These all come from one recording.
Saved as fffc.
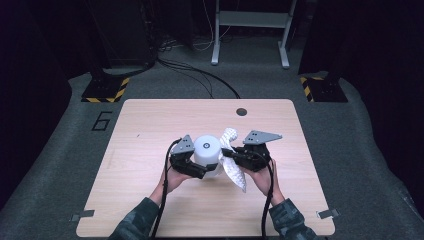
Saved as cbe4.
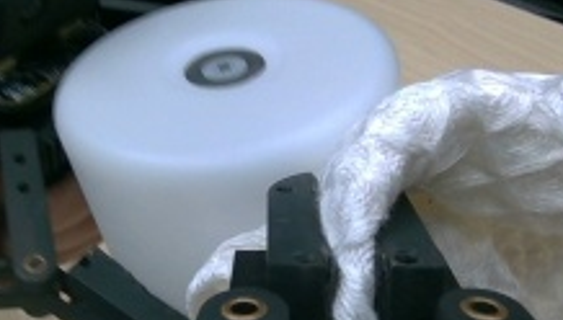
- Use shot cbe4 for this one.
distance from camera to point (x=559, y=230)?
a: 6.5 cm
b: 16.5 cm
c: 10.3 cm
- c: 10.3 cm
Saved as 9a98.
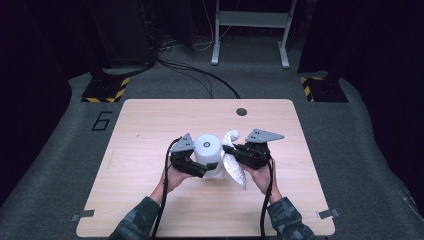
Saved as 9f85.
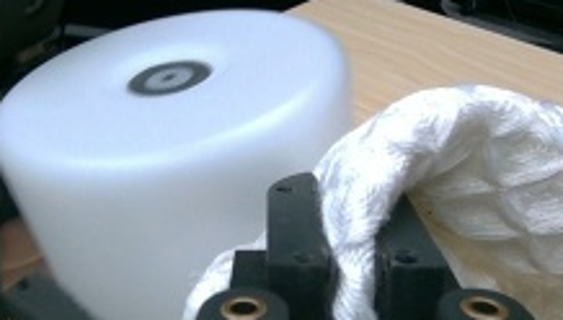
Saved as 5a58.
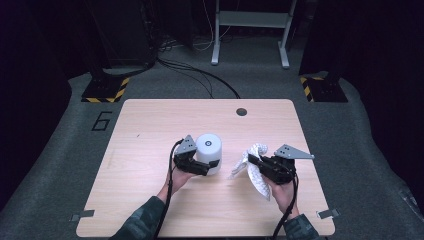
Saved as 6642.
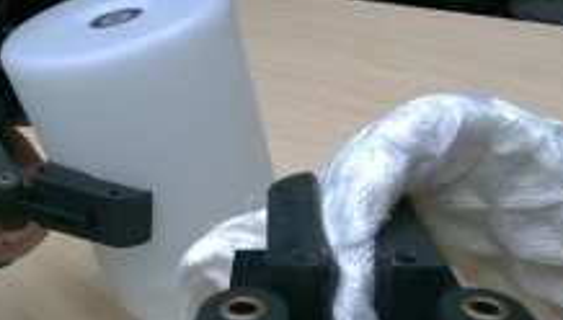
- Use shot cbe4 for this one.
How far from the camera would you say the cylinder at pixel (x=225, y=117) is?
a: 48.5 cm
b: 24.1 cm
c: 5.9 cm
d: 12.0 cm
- d: 12.0 cm
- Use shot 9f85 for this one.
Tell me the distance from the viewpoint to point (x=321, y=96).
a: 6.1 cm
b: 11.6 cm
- b: 11.6 cm
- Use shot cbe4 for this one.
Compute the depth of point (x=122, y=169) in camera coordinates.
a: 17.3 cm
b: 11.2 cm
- b: 11.2 cm
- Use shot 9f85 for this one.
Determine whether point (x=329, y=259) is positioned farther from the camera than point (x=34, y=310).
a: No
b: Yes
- a: No
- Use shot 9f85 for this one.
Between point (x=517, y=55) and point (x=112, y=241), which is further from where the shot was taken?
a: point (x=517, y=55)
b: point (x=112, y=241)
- a: point (x=517, y=55)
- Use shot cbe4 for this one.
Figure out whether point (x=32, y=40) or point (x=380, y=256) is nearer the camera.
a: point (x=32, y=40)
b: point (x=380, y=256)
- b: point (x=380, y=256)
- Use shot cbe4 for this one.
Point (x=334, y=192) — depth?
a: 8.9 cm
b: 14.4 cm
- a: 8.9 cm
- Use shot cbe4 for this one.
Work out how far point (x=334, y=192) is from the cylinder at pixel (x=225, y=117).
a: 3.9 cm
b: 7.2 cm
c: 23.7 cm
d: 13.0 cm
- a: 3.9 cm
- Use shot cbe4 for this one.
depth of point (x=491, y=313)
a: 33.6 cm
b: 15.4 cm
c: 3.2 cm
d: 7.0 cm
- d: 7.0 cm
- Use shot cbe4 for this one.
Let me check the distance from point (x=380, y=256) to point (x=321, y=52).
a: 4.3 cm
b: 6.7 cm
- b: 6.7 cm
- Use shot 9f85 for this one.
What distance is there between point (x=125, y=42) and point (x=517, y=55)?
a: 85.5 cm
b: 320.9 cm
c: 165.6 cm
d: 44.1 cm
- d: 44.1 cm
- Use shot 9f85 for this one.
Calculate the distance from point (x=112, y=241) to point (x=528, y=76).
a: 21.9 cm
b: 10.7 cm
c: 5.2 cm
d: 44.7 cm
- d: 44.7 cm
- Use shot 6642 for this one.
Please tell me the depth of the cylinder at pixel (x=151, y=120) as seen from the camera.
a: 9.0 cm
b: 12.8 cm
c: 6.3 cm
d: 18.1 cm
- d: 18.1 cm
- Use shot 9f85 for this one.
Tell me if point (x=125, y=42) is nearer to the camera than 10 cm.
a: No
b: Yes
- a: No
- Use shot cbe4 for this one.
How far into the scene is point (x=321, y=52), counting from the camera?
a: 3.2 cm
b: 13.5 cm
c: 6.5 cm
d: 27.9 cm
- b: 13.5 cm
